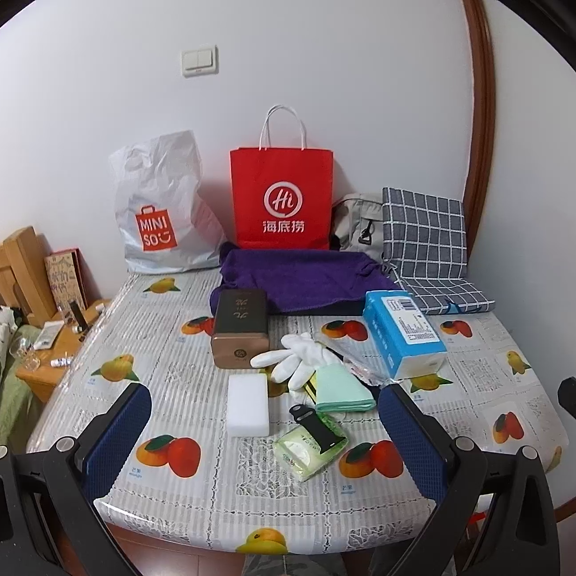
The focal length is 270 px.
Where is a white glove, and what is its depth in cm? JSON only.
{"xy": [292, 358], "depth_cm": 35.2}
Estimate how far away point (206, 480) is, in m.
0.260
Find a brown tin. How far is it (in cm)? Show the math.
Location: (241, 328)
Edge pixels: (213, 329), (268, 329)
Size in pixels = 268 - 213 = 55 px
True size ≈ 7.8 cm
Depth = focal length * true size / size in pixels = 270 * 7.8 / 55 = 38.3 cm
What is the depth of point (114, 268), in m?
0.804
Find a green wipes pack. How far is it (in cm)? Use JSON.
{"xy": [309, 448], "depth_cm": 26.8}
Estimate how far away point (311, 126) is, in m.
0.575
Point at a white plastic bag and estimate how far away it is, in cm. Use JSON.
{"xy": [161, 208], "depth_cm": 50.2}
